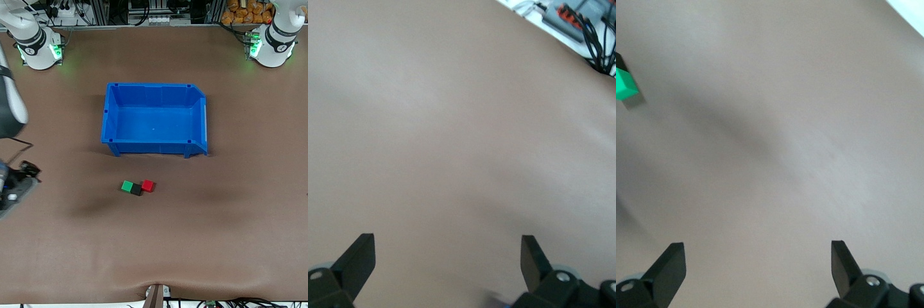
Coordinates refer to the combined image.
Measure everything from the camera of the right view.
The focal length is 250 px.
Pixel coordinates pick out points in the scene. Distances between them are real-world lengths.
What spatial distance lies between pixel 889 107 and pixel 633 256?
1.653 feet

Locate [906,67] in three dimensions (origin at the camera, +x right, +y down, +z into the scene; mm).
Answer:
(218, -138, 390)

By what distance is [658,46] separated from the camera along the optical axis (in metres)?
0.407

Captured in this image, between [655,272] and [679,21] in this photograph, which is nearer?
[655,272]

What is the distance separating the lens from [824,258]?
41.9cm

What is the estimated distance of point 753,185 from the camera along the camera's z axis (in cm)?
41.6

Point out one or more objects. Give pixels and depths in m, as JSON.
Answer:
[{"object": "green cube", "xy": [617, 83], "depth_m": 0.373}]

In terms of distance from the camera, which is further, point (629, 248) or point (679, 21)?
point (629, 248)

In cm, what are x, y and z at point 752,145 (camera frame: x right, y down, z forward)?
(-2.8, -1.3, 41.1)

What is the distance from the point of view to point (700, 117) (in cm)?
41.1

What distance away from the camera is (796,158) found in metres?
0.409

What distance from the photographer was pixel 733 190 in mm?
418

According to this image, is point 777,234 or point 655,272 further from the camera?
point 777,234

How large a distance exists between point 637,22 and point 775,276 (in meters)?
0.483

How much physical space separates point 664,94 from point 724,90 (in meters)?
0.101

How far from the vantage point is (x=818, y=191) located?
411 millimetres

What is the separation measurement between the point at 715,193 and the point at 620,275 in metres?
0.228

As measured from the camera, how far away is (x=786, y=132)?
40.7cm
